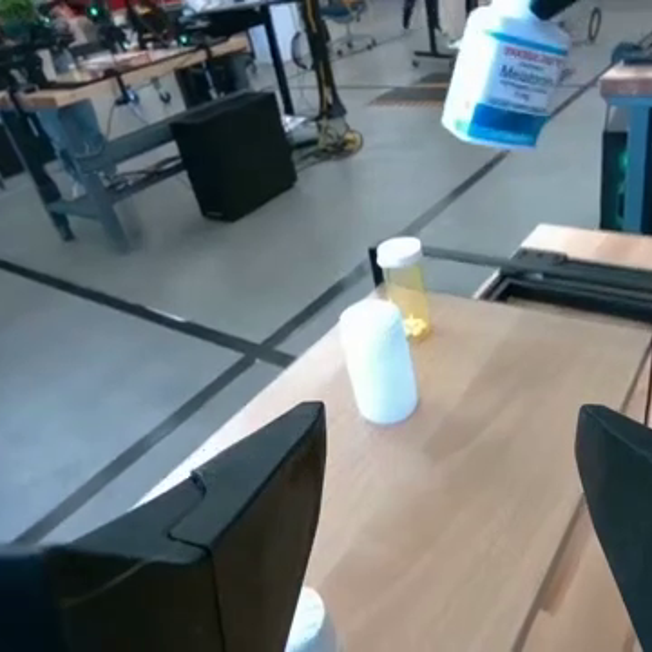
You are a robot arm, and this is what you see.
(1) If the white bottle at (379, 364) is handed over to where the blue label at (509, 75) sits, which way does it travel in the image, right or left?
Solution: right
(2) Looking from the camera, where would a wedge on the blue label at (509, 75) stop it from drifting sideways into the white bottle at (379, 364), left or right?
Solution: left
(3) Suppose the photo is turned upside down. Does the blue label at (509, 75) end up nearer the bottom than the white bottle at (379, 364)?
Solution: yes
